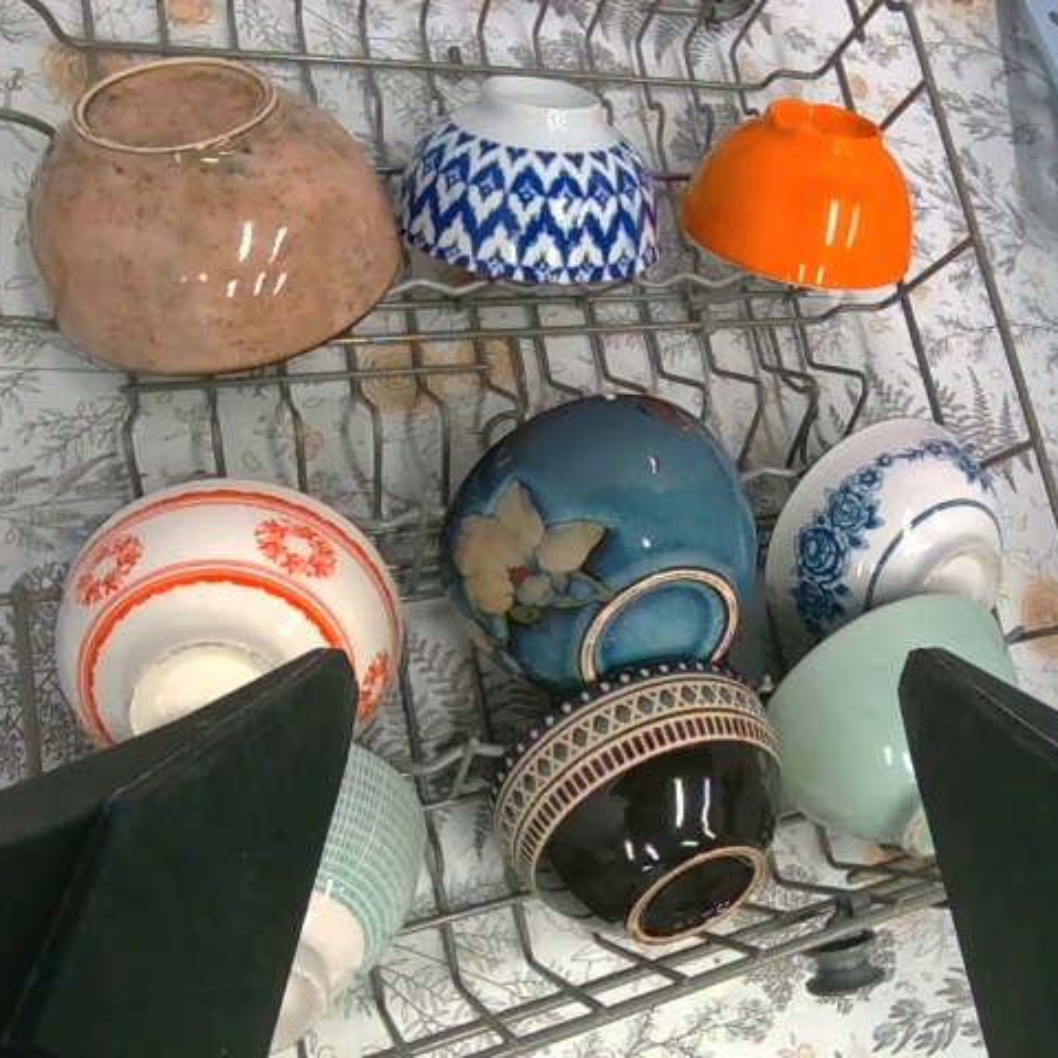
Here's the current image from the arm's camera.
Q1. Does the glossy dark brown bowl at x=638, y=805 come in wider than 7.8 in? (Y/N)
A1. N.

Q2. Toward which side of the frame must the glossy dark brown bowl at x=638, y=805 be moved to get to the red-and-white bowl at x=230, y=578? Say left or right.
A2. Left.

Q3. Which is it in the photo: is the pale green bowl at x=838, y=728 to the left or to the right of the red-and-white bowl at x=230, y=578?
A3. Right.

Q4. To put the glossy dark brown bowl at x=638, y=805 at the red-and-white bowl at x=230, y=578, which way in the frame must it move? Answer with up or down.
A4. Up.

